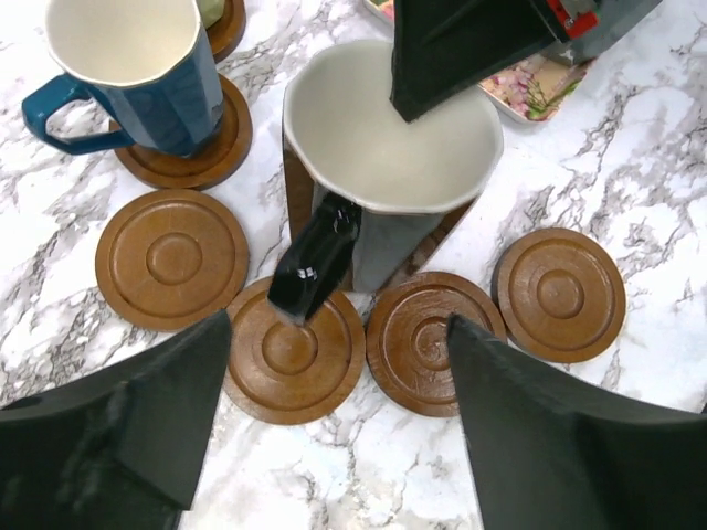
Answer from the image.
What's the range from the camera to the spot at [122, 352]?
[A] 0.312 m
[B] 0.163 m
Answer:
[A] 0.312 m
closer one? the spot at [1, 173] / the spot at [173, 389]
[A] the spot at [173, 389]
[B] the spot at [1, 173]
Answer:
[A] the spot at [173, 389]
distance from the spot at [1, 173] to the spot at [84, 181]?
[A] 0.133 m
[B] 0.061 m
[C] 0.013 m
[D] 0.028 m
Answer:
[B] 0.061 m
